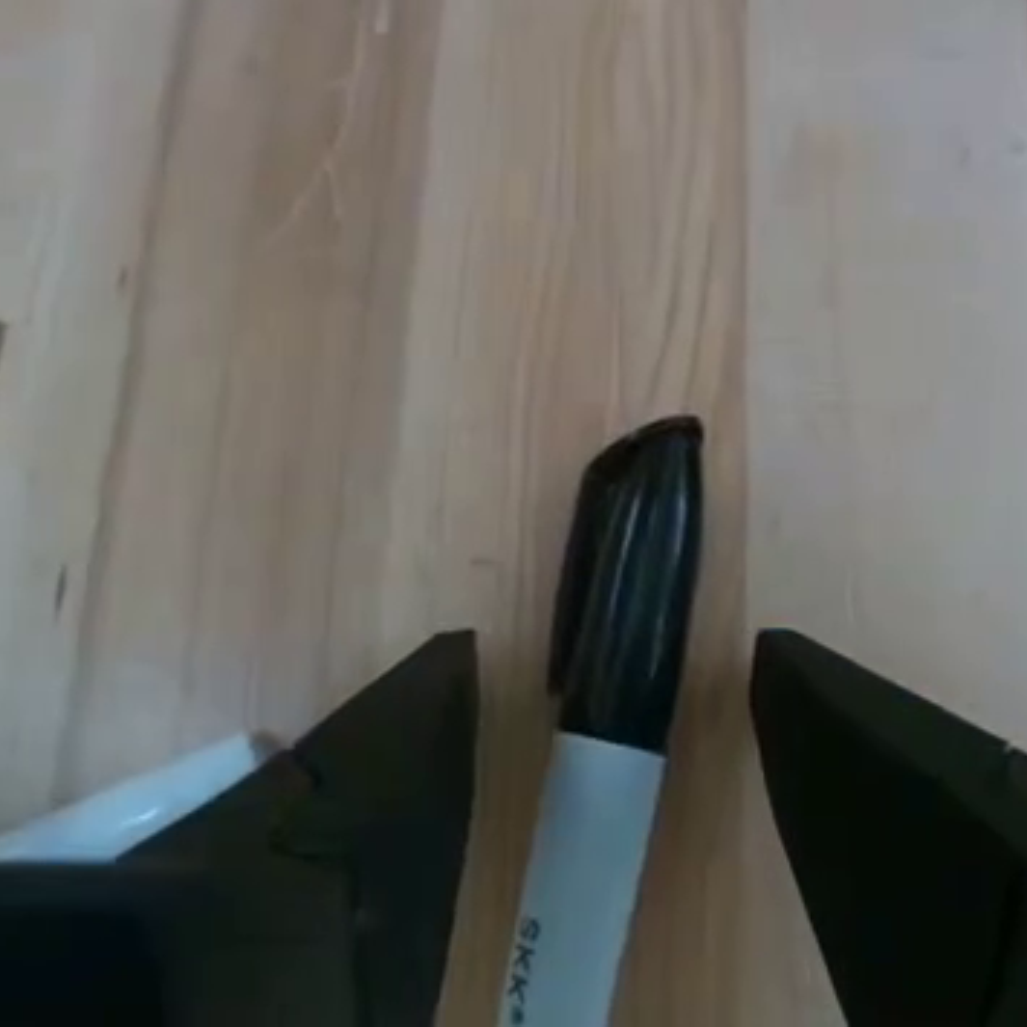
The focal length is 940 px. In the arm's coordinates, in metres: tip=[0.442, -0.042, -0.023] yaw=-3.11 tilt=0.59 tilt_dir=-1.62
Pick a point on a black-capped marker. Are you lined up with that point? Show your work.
Black-capped marker: pixel (617, 611)
Going straight down, the gripper lands at: (625, 678)
Gap right in the picture: about -0.003 m
Gap up in the picture: about 0.004 m
Picture right, in the arm's axes = (cos(yaw), sin(yaw)) = (cos(-3.11), sin(-3.11)) = (-1.000, -0.032)
Picture up, in the arm's axes = (-sin(yaw), cos(yaw)) = (0.032, -1.000)
Move = gap right * picture right + gap up * picture up = -0.003 * (-1.000, -0.032) + 0.004 * (0.032, -1.000) = (0.003, -0.004) m
Goal = tip + move = (0.442, -0.042) + (0.003, -0.004) = (0.445, -0.046) m
Distance to move = sqrt(0.003^2 + (-0.004)^2) = 0.005 m
Lined up (within 0.02 m)? 0.005 < 0.02, so yes
